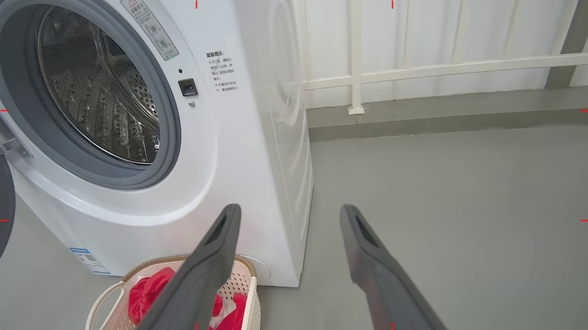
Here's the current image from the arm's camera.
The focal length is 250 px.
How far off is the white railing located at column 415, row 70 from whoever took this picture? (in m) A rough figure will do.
Looking through the camera, the white railing located at column 415, row 70 is about 1.11 m away.
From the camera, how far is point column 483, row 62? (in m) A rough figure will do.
The distance between the lens and point column 483, row 62 is 1.06 m.
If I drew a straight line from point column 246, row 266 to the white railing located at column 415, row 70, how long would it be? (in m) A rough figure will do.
The actual distance between point column 246, row 266 and the white railing located at column 415, row 70 is close to 1.07 m.
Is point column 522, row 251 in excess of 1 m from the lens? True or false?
False.
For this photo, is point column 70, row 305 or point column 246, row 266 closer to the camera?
Between point column 70, row 305 and point column 246, row 266, the one that comes first in depth is point column 246, row 266.
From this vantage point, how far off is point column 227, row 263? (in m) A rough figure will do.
The depth at point column 227, row 263 is 0.08 m.
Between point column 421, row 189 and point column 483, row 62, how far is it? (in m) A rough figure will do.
Straight-line distance, point column 483, row 62 to point column 421, row 189: 0.69 m.
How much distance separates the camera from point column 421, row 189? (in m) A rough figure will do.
Along the camera's viewing axis, point column 421, row 189 is 0.79 m out.
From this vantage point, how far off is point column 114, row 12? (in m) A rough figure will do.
The z-distance from the camera to point column 114, row 12 is 0.30 m.
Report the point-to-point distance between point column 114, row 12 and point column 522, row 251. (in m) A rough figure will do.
The real-world distance between point column 114, row 12 and point column 522, row 251 is approximately 0.85 m.
